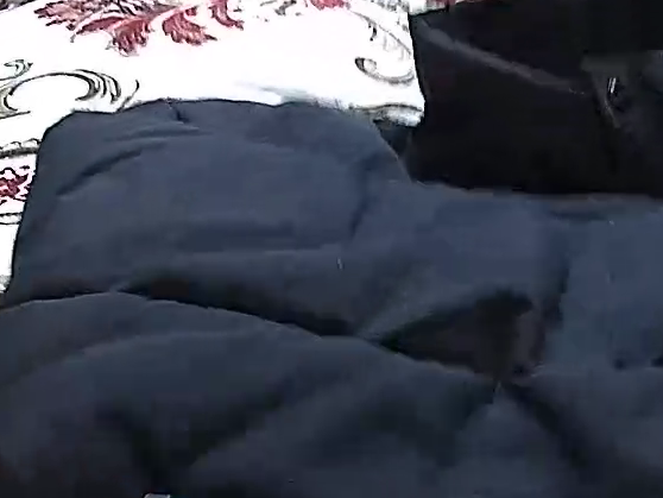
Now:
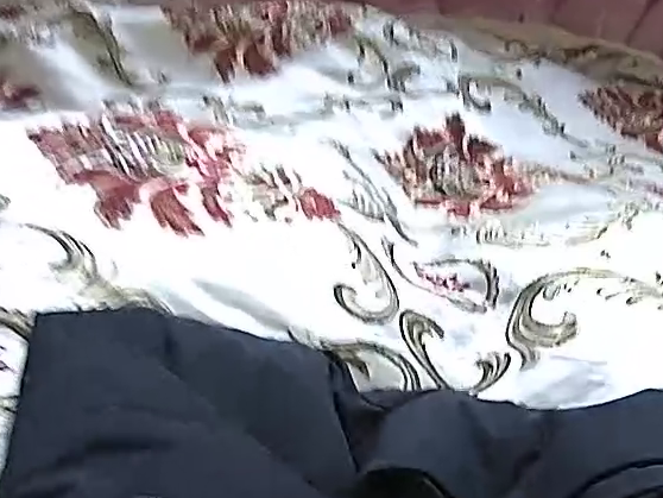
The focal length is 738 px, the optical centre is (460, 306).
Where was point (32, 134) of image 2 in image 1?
[39, 10]
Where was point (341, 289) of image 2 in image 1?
[362, 61]
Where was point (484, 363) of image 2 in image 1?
hidden
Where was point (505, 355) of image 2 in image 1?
hidden
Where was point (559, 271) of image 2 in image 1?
hidden
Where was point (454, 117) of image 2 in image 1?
out of view
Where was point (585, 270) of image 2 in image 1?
hidden
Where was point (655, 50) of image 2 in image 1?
out of view
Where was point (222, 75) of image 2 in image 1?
out of view
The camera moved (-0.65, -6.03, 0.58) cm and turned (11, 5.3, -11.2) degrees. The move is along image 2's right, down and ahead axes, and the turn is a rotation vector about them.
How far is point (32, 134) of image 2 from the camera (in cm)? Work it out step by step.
In image 1: (39, 10)
Lens distortion: too large to triangulate
Depth by eye ≈ 38.9 cm
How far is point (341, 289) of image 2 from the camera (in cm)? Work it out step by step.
In image 1: (362, 61)
Lens distortion: too large to triangulate
Depth by eye ≈ 38.8 cm
